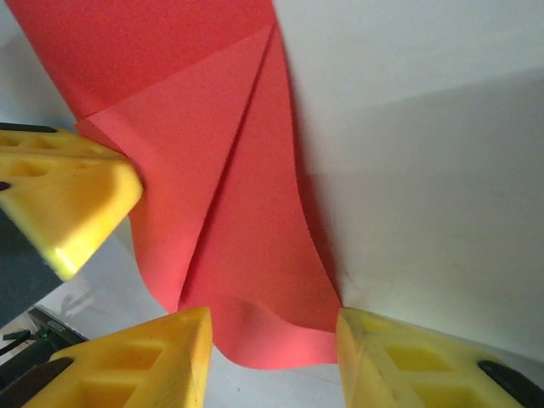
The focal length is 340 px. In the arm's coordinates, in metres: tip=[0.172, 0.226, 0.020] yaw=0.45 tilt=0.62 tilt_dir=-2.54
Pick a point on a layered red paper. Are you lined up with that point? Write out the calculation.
Layered red paper: at (178, 84)
Spot straight below the gripper: (294, 301)
Offset right in the picture ≈ -0.038 m
Offset up in the picture ≈ 0.059 m
Picture right, in the arm's axes = (cos(yaw), sin(yaw)) = (cos(0.45), sin(0.45)) = (0.900, 0.435)
Picture up, in the arm's axes = (-sin(yaw), cos(yaw)) = (-0.435, 0.900)
Move = offset right × picture right + offset up × picture up = -0.038 × (0.900, 0.435) + 0.059 × (-0.435, 0.900) = (-0.060, 0.037) m
Goal = tip + move = (0.172, 0.226) + (-0.060, 0.037) = (0.112, 0.263) m
Distance to move = √((-0.060)² + 0.037²) = 0.070 m
Lined up (within 0.02 m)? 0.070 ≥ 0.02, so no
